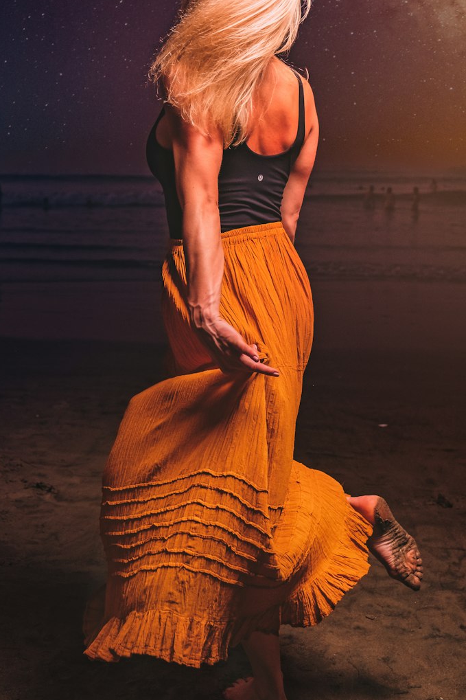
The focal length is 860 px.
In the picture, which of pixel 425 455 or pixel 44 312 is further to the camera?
pixel 44 312

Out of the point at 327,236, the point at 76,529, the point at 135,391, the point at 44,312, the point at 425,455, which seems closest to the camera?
the point at 76,529

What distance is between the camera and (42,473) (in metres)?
4.26

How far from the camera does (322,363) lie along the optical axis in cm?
734

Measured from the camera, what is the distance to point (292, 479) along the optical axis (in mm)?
2215

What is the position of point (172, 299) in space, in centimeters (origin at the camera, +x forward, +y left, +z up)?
(206, 15, 12)

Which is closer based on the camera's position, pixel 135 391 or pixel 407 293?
pixel 135 391

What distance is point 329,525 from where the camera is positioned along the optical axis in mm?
2237

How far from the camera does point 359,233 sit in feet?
65.9

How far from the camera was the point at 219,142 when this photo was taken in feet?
6.27

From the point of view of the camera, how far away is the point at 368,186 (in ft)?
88.8

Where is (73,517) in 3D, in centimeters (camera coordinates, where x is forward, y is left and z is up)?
(372, 69, -72)

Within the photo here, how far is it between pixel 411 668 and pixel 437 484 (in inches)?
67.2

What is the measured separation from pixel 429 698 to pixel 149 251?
16.0 metres

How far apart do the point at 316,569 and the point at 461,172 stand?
2496cm

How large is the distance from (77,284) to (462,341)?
658cm

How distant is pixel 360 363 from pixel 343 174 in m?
22.0

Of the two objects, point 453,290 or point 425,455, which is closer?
point 425,455

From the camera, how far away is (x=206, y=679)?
2.55 meters

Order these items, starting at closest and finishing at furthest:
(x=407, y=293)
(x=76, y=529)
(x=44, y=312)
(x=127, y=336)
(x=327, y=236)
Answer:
(x=76, y=529) → (x=127, y=336) → (x=44, y=312) → (x=407, y=293) → (x=327, y=236)

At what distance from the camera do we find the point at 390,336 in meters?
9.00

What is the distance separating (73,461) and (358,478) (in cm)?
146

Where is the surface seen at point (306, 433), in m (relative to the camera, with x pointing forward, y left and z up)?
(5.05, -0.43, -0.49)
